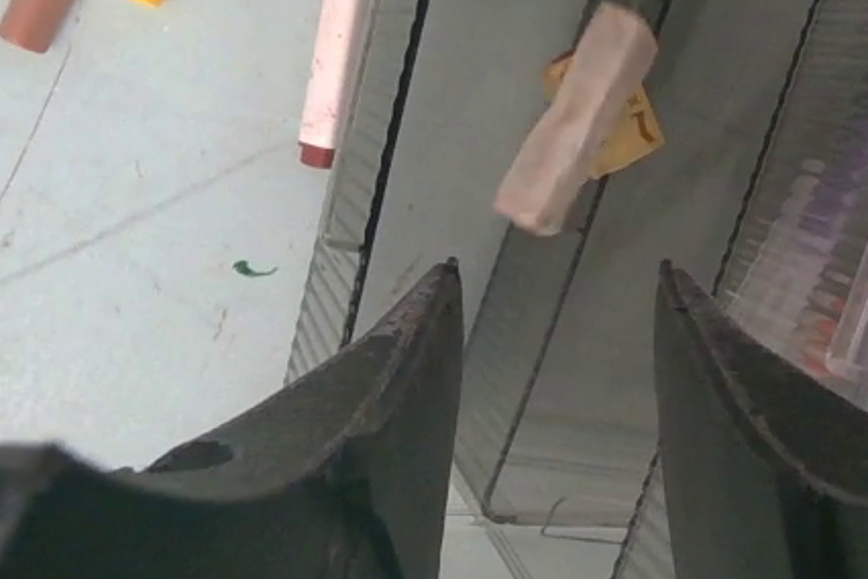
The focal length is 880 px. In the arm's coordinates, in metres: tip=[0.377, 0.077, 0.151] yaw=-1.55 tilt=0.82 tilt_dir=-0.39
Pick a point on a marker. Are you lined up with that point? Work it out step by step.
Marker: at (35, 33)
Spot straight below the gripper: (381, 171)
Error right in the image ≈ -0.091 m
Error up in the image ≈ 0.043 m
Image right, in the arm's axes = (cos(yaw), sin(yaw)) = (cos(-1.55), sin(-1.55)) = (0.021, -1.000)
Image up, in the arm's axes = (-sin(yaw), cos(yaw)) = (1.000, 0.021)
Move = error right × image right + error up × image up = -0.091 × (0.021, -1.000) + 0.043 × (1.000, 0.021) = (0.041, 0.092) m
New position = tip + move = (0.377, 0.077) + (0.041, 0.092) = (0.418, 0.169) m
Length of the move = √(0.041² + 0.092²) = 0.101 m
Lined up (within 0.02 m)? 0.101 ≥ 0.02, so no
